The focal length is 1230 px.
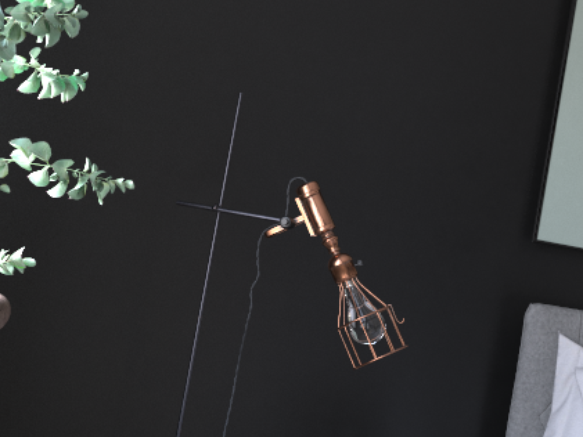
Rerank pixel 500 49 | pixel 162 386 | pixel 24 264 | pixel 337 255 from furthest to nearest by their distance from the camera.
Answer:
pixel 500 49, pixel 162 386, pixel 337 255, pixel 24 264

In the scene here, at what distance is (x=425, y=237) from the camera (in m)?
4.49

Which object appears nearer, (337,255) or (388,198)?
(337,255)

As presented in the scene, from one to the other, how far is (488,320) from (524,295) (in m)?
0.17

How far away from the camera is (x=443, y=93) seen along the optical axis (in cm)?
449

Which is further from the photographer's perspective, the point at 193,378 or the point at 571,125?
the point at 571,125

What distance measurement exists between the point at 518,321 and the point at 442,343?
0.32 metres

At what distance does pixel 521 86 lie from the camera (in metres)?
4.58

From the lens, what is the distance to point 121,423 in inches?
166

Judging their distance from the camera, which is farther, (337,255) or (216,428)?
(216,428)

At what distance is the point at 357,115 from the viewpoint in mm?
4412

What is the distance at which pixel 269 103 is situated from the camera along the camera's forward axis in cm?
432

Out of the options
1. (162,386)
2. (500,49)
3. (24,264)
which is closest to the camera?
(24,264)

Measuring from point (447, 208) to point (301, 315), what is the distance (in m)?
0.68

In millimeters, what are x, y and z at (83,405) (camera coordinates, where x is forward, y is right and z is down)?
(4191, -689, 625)

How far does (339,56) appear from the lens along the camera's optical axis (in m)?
4.38

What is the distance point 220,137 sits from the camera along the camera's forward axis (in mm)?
4281

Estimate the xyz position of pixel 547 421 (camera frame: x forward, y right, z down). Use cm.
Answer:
(446, 94, 74)

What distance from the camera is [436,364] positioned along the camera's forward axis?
4.52m

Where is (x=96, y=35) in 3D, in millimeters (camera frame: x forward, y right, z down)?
(4162, -652, -616)

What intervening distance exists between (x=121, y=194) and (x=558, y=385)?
1697 millimetres

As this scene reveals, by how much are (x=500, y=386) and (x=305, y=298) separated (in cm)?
84

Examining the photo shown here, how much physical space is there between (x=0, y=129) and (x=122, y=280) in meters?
0.64
